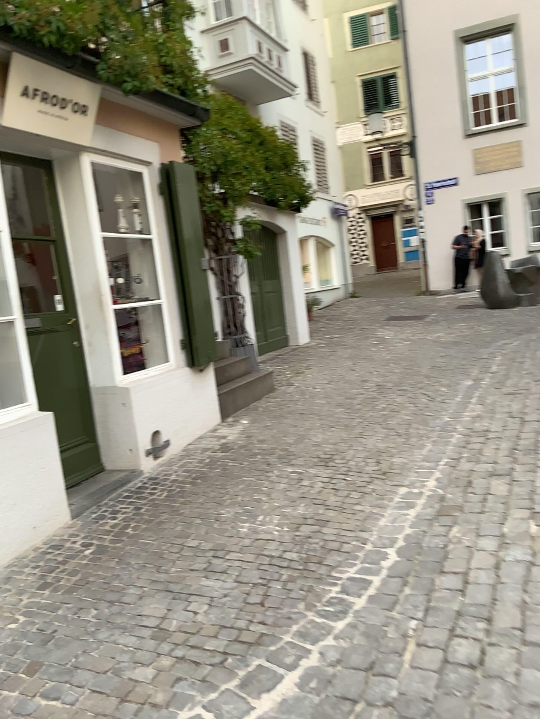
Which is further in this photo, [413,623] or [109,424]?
[109,424]

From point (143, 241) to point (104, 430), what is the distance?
152 cm

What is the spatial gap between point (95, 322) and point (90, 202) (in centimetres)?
86

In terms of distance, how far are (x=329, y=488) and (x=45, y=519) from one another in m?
1.71

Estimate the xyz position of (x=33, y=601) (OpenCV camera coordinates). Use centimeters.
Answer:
(-110, 113, 278)

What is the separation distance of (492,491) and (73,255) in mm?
3159

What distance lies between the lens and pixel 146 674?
2.18 m

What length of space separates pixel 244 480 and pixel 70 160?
2496mm

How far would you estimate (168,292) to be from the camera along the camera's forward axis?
16.2ft

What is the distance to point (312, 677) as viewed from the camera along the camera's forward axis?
2.07 meters

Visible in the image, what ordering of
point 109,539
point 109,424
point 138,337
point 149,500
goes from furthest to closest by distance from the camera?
point 138,337 > point 109,424 > point 149,500 > point 109,539

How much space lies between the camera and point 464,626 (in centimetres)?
225

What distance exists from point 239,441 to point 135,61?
286 cm

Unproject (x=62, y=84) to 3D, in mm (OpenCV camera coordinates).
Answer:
(-1295, -1693, 3715)

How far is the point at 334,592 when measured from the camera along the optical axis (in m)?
2.60

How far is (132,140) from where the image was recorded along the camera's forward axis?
449 cm

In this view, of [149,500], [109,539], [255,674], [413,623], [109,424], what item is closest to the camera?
[255,674]

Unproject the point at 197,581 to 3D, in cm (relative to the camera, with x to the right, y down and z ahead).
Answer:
(-35, 105, 280)

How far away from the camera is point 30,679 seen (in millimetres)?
2225

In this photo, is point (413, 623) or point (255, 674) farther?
point (413, 623)

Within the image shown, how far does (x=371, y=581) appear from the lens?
2658 mm

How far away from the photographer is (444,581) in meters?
2.57
